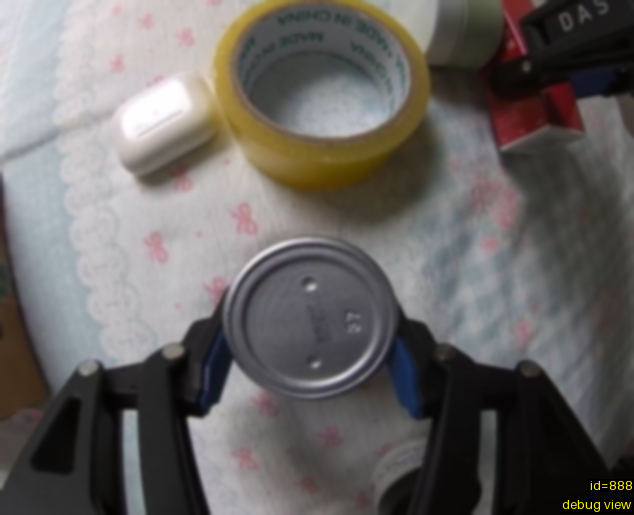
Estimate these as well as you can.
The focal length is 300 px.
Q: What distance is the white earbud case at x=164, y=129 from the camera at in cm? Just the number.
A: 12.0
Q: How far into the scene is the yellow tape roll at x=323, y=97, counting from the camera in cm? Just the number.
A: 14.3
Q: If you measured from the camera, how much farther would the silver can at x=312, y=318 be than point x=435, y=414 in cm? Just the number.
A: 2.1
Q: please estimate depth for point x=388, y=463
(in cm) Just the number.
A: 13.0
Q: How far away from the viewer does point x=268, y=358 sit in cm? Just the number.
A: 8.7
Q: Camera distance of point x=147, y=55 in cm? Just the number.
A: 13.1
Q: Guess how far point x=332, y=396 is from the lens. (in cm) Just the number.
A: 8.9
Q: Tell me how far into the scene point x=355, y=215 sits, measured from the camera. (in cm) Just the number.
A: 14.4
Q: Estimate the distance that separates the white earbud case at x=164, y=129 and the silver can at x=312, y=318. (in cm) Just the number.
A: 10.9
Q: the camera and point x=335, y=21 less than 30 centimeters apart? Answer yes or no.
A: Yes
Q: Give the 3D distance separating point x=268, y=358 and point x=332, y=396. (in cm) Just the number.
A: 2.4
